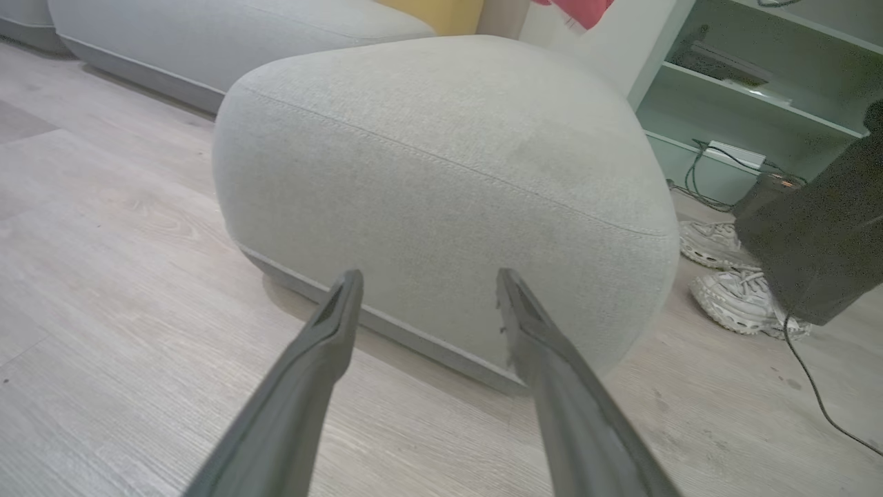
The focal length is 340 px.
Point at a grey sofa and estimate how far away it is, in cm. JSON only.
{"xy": [206, 42], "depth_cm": 86.3}
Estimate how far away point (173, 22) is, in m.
0.871
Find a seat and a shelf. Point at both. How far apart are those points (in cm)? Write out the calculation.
Seat: at (442, 158), depth ≈ 34.4 cm
Shelf: at (808, 119), depth ≈ 117.1 cm
Difference in the image plane ≈ 141.9 cm
Depth difference = 117.1 − 34.4 = 82.7 cm
Total distance = √(difference in the image plane² + depth difference²) = √(141.9² + 82.7²) = 164.2 cm
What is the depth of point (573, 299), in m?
0.338
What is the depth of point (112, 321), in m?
0.482
